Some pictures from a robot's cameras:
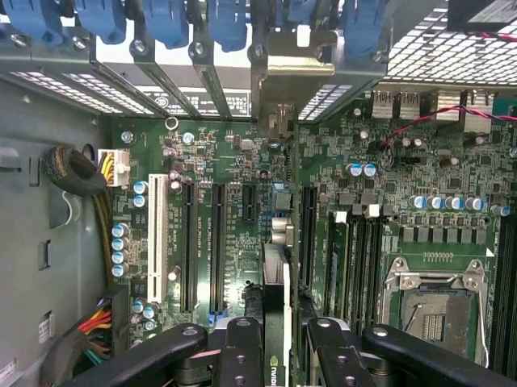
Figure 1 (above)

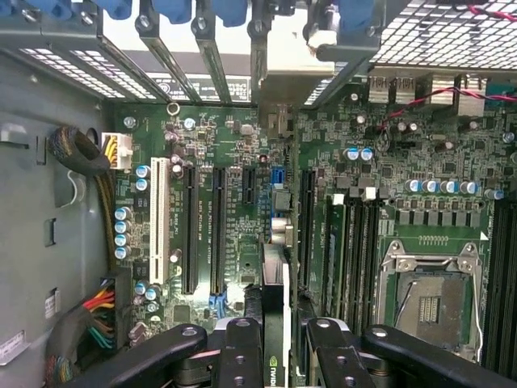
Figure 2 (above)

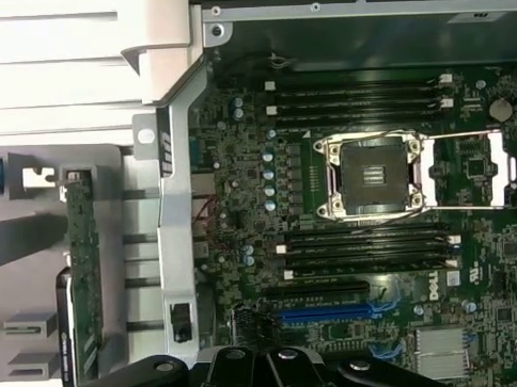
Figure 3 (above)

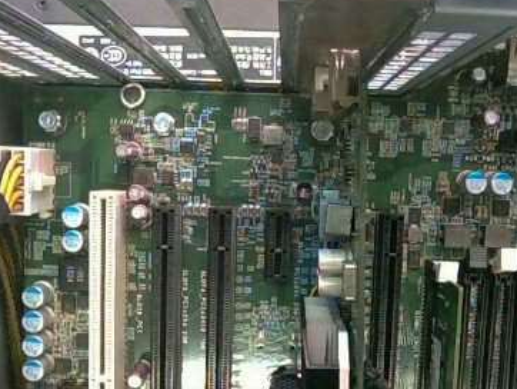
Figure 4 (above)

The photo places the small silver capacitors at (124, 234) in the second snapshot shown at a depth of 0.221 m.
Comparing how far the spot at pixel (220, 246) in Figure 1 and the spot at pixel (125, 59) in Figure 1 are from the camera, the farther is the spot at pixel (220, 246) in Figure 1.
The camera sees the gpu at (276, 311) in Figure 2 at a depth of 0.122 m.
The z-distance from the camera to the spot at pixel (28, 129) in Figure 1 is 0.147 m.
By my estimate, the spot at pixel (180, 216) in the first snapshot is 0.220 m from the camera.
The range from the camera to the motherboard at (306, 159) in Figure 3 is 0.363 m.
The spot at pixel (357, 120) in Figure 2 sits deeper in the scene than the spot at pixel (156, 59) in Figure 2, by 0.075 m.
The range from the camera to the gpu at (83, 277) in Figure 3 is 0.304 m.
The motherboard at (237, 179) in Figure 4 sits 0.209 m from the camera.
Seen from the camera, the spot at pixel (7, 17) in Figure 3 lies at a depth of 0.357 m.
